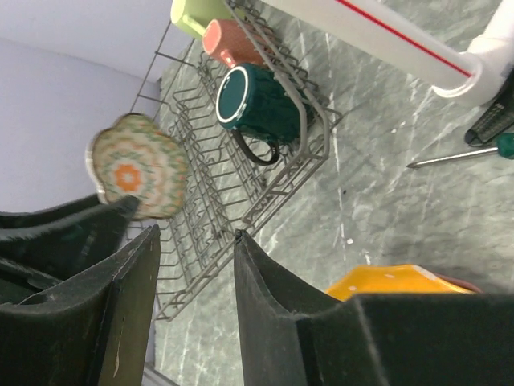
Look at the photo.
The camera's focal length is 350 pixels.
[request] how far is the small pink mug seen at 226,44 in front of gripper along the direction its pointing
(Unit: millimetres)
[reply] Estimated 370 mm.
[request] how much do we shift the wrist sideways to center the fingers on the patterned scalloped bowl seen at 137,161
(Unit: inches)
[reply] Roughly 2.3 in to the left for the patterned scalloped bowl seen at 137,161.
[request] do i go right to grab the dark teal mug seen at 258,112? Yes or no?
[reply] Yes.
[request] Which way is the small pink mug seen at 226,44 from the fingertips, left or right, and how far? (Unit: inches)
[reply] It comes to 1.1 in to the right.
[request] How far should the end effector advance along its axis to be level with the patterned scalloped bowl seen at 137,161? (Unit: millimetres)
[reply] Approx. 138 mm.
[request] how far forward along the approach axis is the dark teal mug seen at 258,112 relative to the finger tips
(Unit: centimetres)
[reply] Approx. 24.4 cm.
